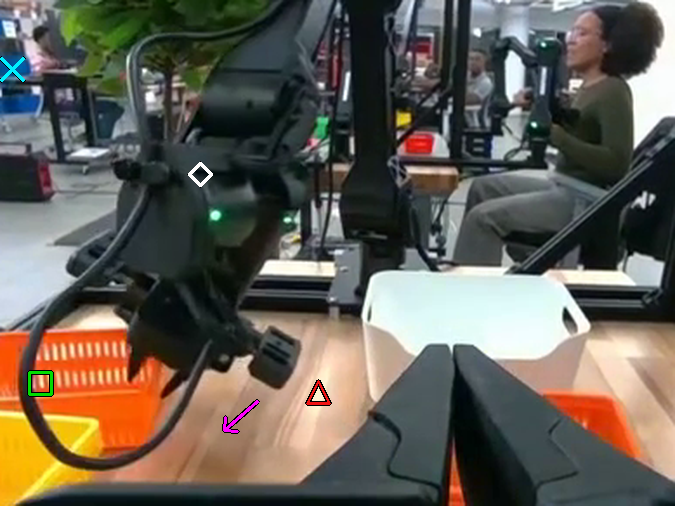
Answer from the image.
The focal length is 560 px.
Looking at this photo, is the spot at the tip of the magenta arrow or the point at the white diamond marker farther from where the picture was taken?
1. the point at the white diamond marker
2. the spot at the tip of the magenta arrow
2
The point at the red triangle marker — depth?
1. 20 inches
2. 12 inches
1
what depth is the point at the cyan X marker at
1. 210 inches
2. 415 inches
1
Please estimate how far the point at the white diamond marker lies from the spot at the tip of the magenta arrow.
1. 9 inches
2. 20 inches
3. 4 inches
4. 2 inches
1
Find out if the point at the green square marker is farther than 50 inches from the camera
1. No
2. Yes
1
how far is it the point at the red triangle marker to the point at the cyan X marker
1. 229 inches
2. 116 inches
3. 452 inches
1
